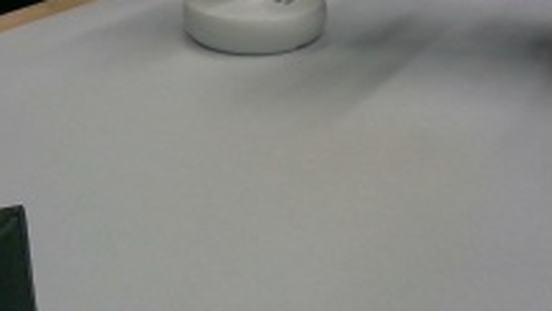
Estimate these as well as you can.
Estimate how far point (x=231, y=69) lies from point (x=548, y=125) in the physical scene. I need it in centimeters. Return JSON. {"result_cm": 21.4}
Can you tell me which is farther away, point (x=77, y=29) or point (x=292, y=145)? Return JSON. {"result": "point (x=77, y=29)"}
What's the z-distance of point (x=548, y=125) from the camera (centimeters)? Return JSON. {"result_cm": 34.6}
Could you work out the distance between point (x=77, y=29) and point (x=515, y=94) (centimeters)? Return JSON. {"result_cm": 35.8}
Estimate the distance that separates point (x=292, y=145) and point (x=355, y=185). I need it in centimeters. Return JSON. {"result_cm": 5.1}
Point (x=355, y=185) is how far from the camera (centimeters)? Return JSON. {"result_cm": 28.6}
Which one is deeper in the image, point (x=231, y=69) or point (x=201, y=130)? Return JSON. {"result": "point (x=231, y=69)"}
